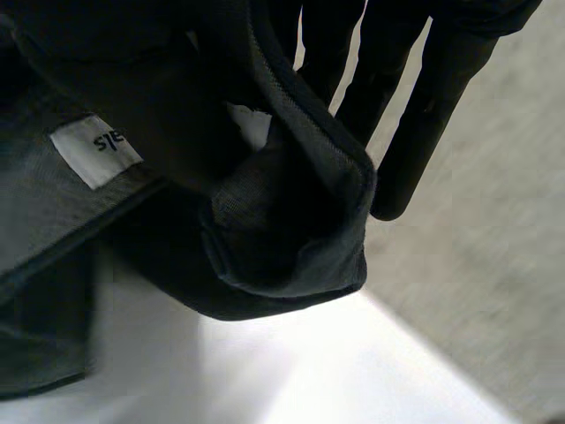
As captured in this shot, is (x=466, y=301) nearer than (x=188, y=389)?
No

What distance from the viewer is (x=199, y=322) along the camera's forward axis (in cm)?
28.6

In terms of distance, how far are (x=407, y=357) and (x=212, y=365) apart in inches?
12.85

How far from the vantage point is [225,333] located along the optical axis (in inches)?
11.62

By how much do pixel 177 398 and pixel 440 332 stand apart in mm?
484

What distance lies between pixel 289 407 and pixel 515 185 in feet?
1.523

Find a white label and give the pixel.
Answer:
[95,150]

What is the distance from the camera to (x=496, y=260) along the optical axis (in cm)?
52.9

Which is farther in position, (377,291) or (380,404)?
(377,291)

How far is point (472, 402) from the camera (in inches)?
18.85

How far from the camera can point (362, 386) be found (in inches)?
13.72

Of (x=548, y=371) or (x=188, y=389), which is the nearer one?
(x=188, y=389)

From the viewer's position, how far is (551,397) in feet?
1.666

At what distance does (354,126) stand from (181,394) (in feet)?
0.653

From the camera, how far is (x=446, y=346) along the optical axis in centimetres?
56.2

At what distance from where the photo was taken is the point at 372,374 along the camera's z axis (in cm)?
37.7

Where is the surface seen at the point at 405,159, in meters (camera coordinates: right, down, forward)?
(0.043, -0.017, 0.120)

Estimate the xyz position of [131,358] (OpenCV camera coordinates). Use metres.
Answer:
(-0.096, 0.097, 0.225)
